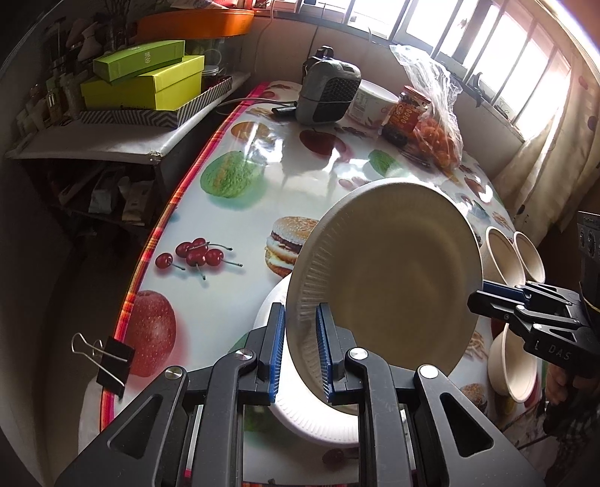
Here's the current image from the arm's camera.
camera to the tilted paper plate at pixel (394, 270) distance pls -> 15.0 centimeters
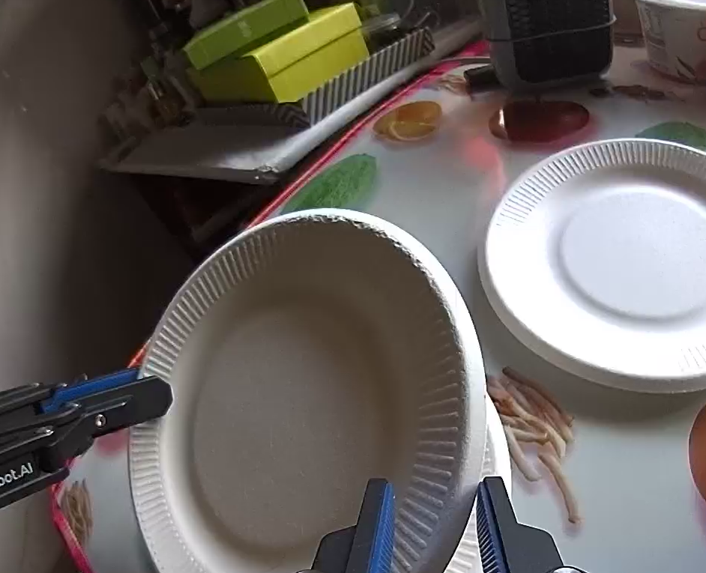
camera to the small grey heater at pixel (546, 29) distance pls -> 32.0 centimeters
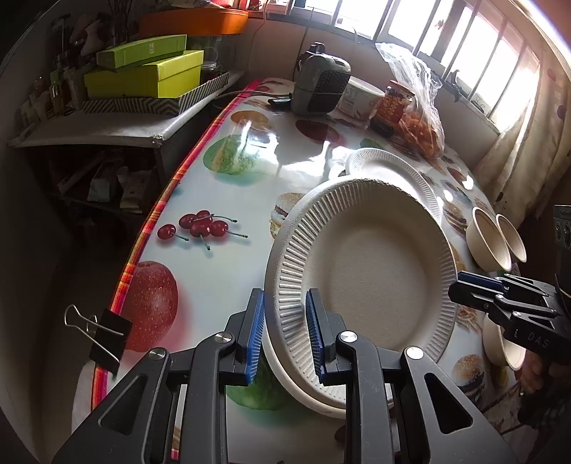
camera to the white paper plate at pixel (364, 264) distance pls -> 15.2 centimeters
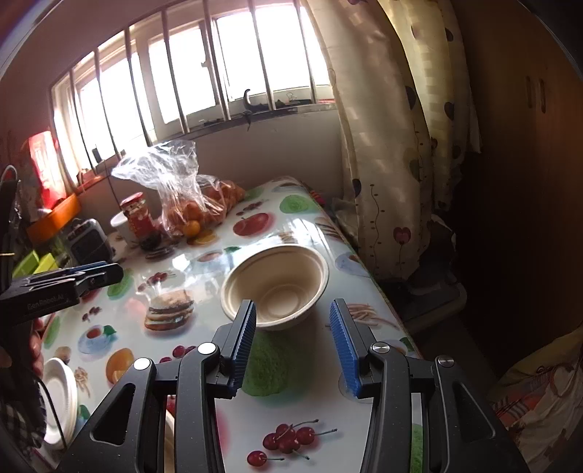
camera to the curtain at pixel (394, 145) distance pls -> 39.1 centimeters
